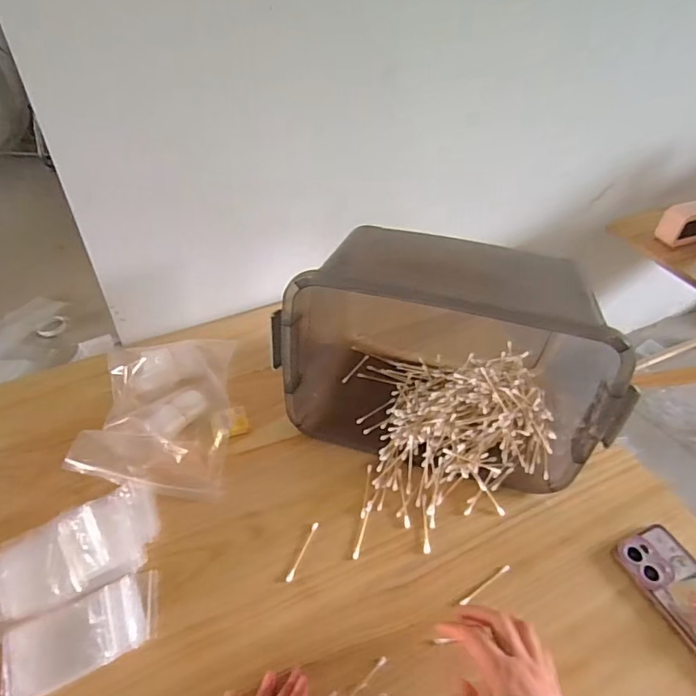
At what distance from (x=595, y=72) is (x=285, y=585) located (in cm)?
96.4

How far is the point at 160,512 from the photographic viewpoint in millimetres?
573

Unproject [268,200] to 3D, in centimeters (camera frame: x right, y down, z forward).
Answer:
(-13.4, -24.7, 82.6)

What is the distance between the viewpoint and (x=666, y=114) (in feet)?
3.43

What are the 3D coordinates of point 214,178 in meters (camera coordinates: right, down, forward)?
(-0.207, -0.263, 0.765)

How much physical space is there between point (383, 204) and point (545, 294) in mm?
410

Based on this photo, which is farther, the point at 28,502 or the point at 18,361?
the point at 18,361

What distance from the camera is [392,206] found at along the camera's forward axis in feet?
2.91

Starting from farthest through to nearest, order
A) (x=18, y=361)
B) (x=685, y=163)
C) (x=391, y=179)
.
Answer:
1. (x=18, y=361)
2. (x=685, y=163)
3. (x=391, y=179)

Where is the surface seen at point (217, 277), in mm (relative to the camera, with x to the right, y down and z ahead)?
(-222, -120, 838)

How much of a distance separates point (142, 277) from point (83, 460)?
29.4 centimetres

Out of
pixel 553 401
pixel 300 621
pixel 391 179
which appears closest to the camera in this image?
pixel 300 621

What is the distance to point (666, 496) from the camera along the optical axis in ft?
2.02

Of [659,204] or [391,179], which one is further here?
[659,204]

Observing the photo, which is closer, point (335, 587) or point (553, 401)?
point (335, 587)

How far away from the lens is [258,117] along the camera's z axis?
75.9cm

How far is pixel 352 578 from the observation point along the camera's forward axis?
54.4 centimetres

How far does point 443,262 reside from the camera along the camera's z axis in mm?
607

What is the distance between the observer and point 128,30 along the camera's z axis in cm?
60.5

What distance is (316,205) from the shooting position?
857 mm

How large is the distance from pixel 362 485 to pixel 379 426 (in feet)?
0.29

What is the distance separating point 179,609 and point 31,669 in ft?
0.45

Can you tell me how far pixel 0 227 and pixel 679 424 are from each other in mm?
2525
